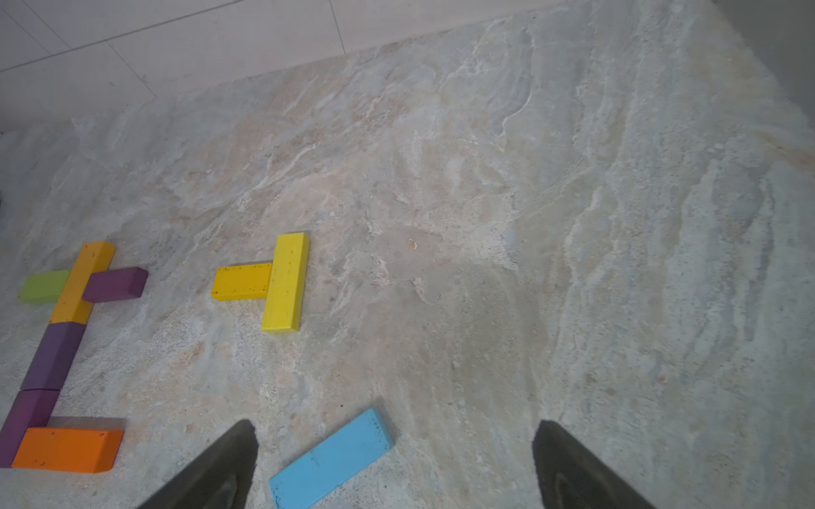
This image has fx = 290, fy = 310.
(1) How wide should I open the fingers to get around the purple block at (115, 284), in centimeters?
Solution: approximately 3.4 cm
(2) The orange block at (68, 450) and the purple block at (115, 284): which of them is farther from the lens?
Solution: the purple block
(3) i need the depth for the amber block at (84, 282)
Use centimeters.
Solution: approximately 31.6 cm
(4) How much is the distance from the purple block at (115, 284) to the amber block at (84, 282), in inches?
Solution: approximately 1.8 in
